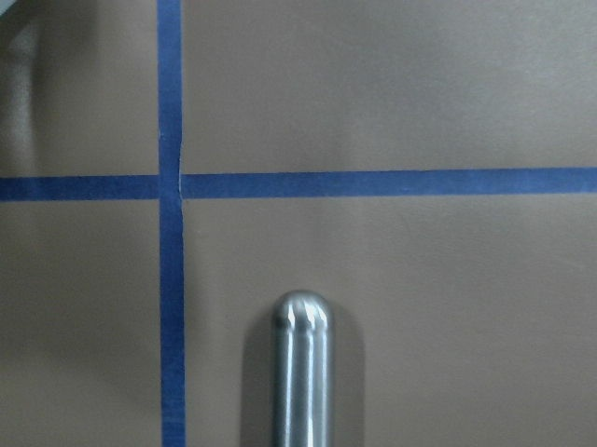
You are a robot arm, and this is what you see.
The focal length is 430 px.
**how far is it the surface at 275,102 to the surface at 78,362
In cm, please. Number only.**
13.1

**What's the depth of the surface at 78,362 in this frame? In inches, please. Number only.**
6.9

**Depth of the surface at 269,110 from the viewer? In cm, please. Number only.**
17.2

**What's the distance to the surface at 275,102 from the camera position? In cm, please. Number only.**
17.1

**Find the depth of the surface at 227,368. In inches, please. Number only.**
6.8

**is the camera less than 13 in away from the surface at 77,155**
yes

